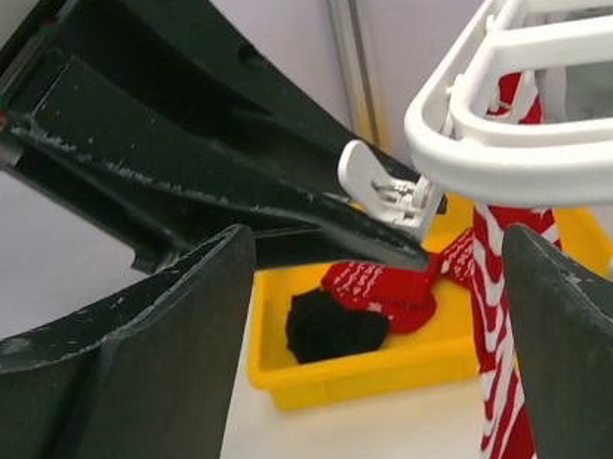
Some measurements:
### My fingers vs the yellow tray at 433,356: how far apart, left to right?
1: right 4 centimetres
2: left 4 centimetres
1: right 4 centimetres

### What forward distance along the tool axis separates the fingertips from the yellow tray at 433,356?
1: 12 centimetres
2: 26 centimetres
3: 18 centimetres
4: 8 centimetres
1: 12 centimetres

